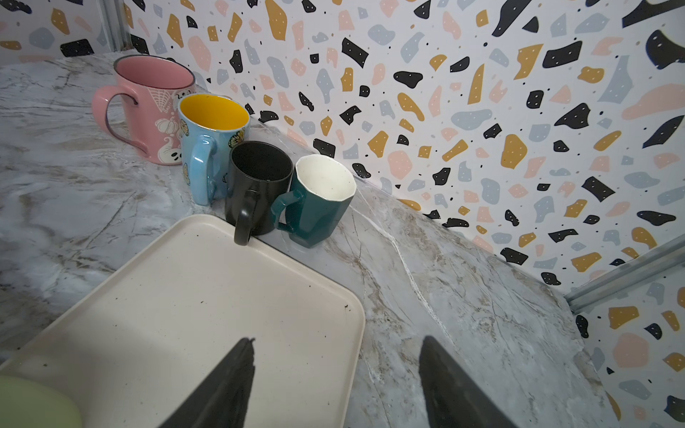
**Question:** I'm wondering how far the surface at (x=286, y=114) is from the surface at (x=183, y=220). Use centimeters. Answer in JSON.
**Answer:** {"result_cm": 33.9}

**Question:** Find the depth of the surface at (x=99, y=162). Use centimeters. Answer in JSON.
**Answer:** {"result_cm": 33.0}

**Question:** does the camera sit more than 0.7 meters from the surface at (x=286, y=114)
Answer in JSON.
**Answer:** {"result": false}

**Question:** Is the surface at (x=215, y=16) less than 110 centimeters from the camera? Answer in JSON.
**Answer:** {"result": true}

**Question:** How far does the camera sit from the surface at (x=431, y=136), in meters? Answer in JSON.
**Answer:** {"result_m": 0.487}

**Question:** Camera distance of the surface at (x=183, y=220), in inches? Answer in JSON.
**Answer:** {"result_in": 12.1}

